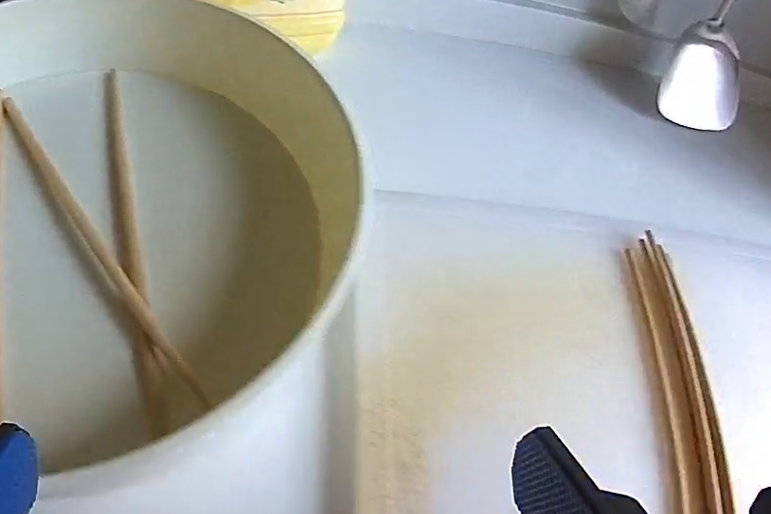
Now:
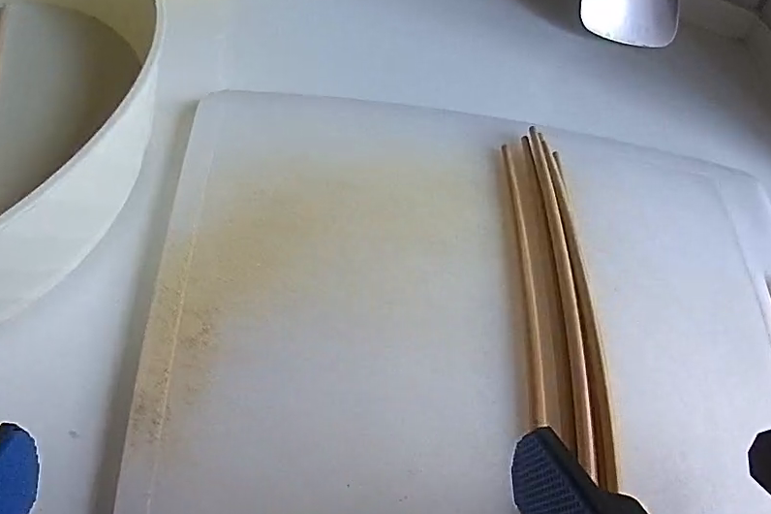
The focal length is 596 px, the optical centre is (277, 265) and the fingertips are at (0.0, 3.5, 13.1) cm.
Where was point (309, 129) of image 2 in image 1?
[464, 236]
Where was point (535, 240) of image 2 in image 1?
[663, 340]
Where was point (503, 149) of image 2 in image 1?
[626, 252]
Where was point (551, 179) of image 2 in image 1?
[669, 280]
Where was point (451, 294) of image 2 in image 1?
[607, 396]
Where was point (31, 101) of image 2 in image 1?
[181, 192]
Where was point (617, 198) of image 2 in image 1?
[710, 288]
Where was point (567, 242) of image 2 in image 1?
[688, 340]
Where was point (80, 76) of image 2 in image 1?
[229, 165]
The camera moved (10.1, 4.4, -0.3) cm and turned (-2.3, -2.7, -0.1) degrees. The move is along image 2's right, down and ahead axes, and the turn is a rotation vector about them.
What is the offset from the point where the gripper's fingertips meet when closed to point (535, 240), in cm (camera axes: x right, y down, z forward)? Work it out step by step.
Match in image 1: (663, 340)
Lens distortion: too large to triangulate
Depth by eye ≈ 27.5 cm
Right of the camera ≈ 12.8 cm
Down from the camera ≈ -1.2 cm
Offset = (right, down, depth) − fingertips = (12.8, -1.2, 27.5) − (0.0, 3.5, 13.1) = (12.8, -4.7, 14.4) cm
Between the fingers? no
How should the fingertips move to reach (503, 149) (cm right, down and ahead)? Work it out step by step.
Match in image 1: (626, 252)
Lens distortion: too large to triangulate
Depth by eye ≈ 30.7 cm
Right of the camera ≈ 12.4 cm
Down from the camera ≈ -6.4 cm
Offset = (right, down, depth) − fingertips = (12.4, -6.4, 30.7) − (0.0, 3.5, 13.1) = (12.4, -9.9, 17.6) cm
Between the fingers? no
